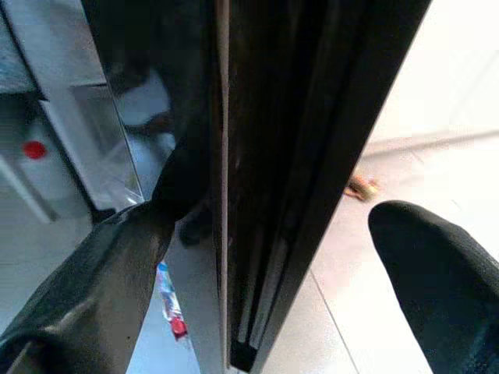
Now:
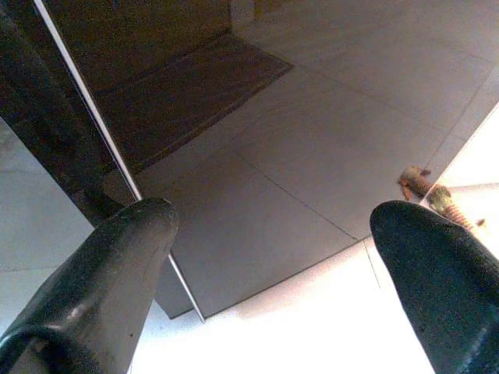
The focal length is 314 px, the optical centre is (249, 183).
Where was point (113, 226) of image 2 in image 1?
on the gripper
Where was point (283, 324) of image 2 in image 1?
hidden
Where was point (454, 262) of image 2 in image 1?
on the gripper
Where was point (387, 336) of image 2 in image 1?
[308, 279]
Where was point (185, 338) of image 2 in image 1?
hidden
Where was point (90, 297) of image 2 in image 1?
on the gripper
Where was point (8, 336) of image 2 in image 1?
on the gripper
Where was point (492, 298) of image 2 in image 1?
on the gripper
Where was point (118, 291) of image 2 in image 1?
on the gripper
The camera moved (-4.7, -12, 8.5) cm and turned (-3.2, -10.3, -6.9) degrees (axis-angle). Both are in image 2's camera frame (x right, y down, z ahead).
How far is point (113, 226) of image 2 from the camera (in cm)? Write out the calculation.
Match in image 1: it moves with the camera, so can't triangulate
Depth by eye ≈ 7.6 cm
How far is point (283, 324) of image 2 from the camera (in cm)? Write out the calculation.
Match in image 1: hidden, so can't triangulate
Depth by eye ≈ 74.2 cm
